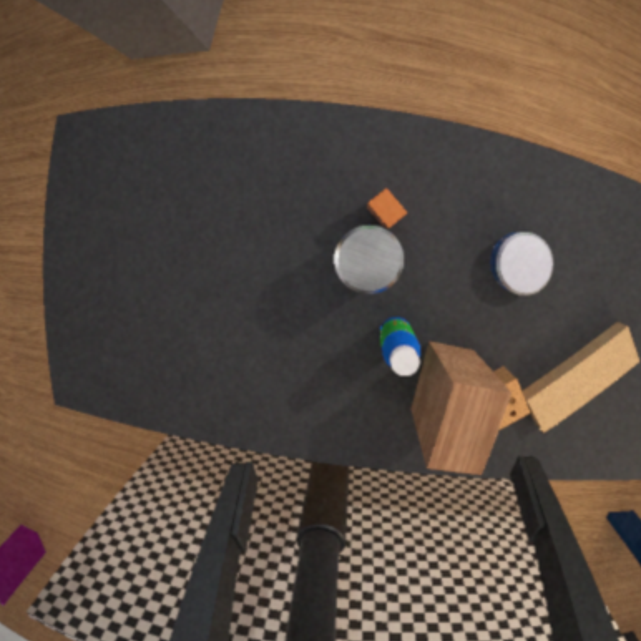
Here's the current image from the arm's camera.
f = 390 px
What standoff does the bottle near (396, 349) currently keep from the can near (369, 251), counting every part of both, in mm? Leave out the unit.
54
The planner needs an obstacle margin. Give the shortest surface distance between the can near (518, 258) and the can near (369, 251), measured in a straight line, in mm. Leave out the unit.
131
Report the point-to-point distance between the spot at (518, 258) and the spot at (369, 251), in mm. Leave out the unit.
212
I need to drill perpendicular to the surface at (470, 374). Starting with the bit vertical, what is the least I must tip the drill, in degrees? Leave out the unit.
90
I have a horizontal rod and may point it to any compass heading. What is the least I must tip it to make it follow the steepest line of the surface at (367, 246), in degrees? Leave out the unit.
0
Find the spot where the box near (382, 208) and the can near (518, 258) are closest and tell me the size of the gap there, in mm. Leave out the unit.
133
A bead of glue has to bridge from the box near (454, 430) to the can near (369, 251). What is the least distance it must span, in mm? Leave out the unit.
110
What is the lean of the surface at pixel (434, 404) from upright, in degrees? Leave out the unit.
0
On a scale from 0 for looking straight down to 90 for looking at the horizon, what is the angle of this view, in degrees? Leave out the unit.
14
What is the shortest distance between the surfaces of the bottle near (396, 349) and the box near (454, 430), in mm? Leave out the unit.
27
